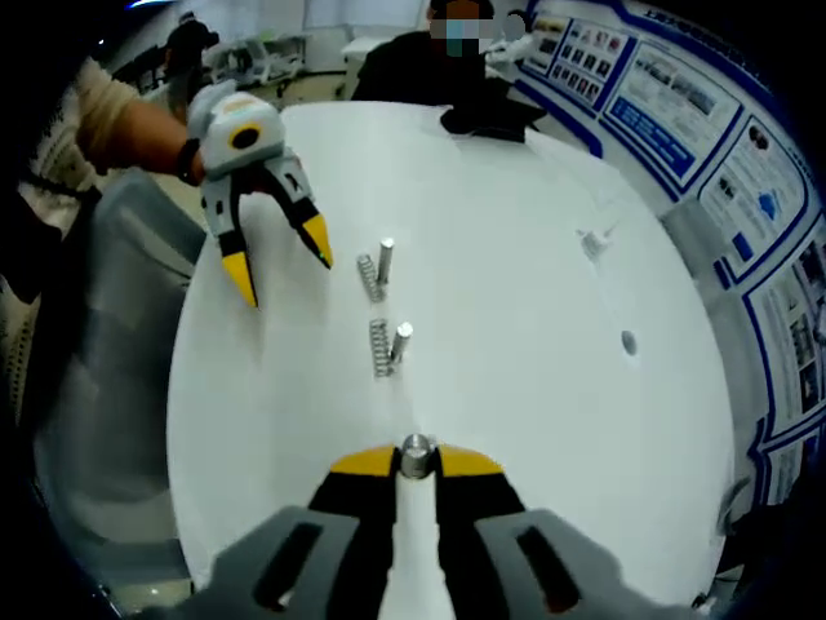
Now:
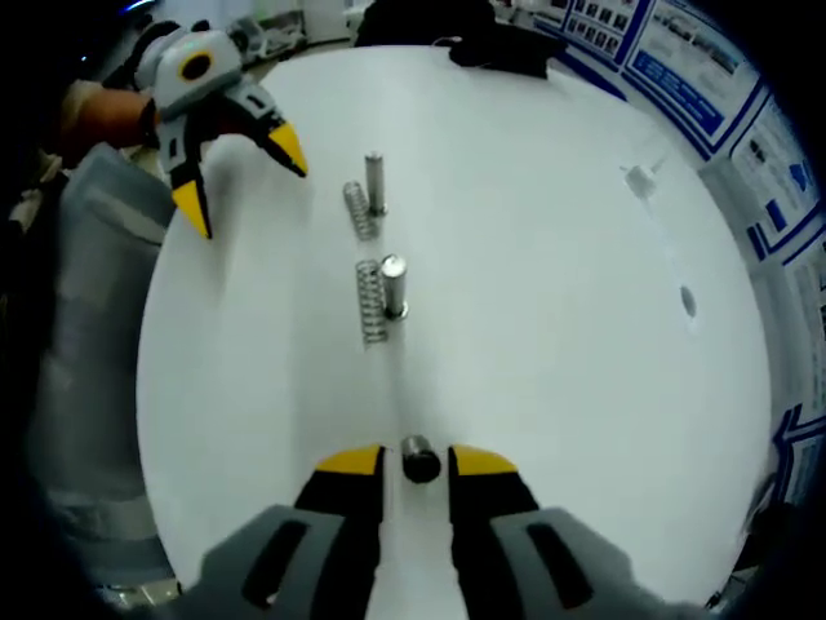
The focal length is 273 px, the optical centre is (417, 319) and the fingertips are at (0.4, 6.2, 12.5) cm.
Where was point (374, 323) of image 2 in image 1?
[383, 363]
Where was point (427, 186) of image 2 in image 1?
[420, 259]
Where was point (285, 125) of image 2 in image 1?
[318, 216]
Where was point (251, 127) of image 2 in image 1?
[286, 206]
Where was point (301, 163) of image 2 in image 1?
[328, 256]
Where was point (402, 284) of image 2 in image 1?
[408, 340]
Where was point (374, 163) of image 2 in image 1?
[386, 249]
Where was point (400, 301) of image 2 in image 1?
[404, 350]
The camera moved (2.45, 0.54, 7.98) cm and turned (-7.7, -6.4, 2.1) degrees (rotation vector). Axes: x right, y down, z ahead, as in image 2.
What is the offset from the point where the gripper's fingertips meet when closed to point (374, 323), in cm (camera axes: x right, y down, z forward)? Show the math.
In image 1: (383, 363)
Lens distortion: small
Without the rotation = (383, 363) rotated by (7.7, 6.4, -2.1) degrees = (415, 326)
Parallax in x = 415 − 374 = 41 px
Pixels from centre = 415 − 417 = -2 px
Depth = (focal length × move right − pixels from centre × move ahead) ÷ parallax = (273 × 2.45 − (-2) × 7.98) ÷ 41 = (668.85 − (-15.96)) ÷ 41 = 684.81 ÷ 41 = 16.7 cm
Right of the camera = (x − centre x) × depth ÷ focal length = (374 − 417) × 16.7 ÷ 273 = -2.6 cm
Down from the camera = (y − centre y) × depth ÷ focal length = (323 − 319) × 16.7 ÷ 273 = 0.2 cm
From the fingertips = (right, down, depth) − fingertips = (-2.6, 0.2, 16.7) − (0.4, 6.2, 12.5) = (-3.0, -6.0, 4.2) cm
Between the fingers? no
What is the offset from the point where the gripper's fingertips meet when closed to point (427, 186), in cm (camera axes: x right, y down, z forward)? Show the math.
In image 1: (420, 259)
Lens distortion: too large to triangulate
Depth by eye ≈ 21.3 cm
Right of the camera ≈ 0.9 cm
Down from the camera ≈ -11.3 cm
From the fingertips = (right, down, depth) − fingertips = (0.9, -11.3, 21.3) − (0.4, 6.2, 12.5) = (0.5, -17.5, 8.8) cm
Between the fingers? no
